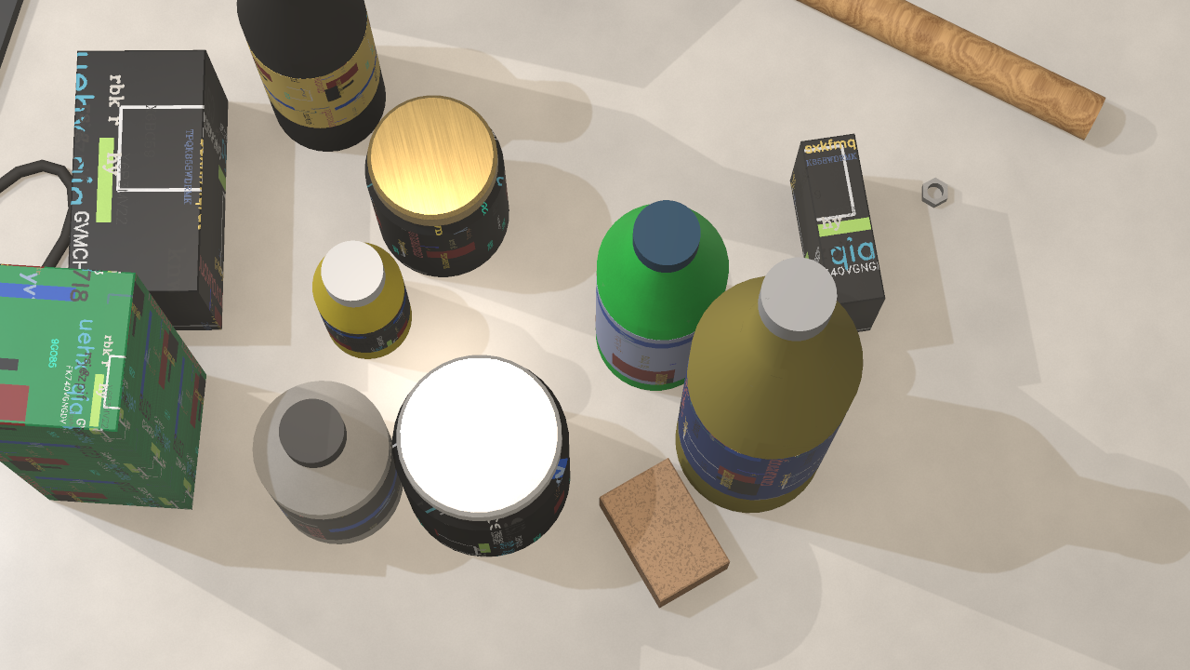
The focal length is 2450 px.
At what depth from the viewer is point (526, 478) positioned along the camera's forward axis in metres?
1.14

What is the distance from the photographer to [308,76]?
117.6 cm

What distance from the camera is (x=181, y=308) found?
122.2cm

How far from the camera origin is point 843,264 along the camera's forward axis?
47.50 inches

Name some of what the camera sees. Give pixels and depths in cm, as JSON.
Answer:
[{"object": "box", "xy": [839, 223], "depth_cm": 121.1}, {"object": "bottle", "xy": [363, 300], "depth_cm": 117.8}]

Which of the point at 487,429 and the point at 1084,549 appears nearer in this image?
the point at 487,429

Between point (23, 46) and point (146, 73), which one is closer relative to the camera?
point (146, 73)

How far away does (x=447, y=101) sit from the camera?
1.19 meters

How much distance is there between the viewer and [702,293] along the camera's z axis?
1.12 m

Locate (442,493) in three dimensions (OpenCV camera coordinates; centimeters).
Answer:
(-7.1, 7.4, 113.5)

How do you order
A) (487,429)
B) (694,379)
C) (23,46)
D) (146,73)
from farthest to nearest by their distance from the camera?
1. (23,46)
2. (146,73)
3. (487,429)
4. (694,379)

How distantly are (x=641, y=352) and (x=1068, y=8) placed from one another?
32.2 cm

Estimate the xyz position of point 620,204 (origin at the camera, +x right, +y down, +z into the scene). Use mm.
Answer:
(13, -69, 1285)

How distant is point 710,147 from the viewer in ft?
4.24

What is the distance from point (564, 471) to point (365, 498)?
9.5 centimetres

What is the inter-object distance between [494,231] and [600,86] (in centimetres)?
11.5

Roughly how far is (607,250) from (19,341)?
0.27m

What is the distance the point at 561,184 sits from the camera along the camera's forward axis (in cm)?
128.7
